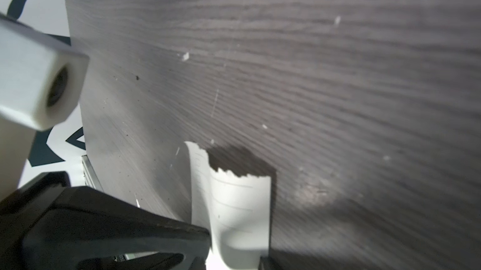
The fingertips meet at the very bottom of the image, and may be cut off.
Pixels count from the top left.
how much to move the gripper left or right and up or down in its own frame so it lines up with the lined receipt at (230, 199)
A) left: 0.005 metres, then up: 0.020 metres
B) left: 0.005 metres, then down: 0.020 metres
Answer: A
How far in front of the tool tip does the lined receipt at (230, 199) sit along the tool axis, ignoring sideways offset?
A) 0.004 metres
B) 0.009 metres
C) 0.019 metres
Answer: C
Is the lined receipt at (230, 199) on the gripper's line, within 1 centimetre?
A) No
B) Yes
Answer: A
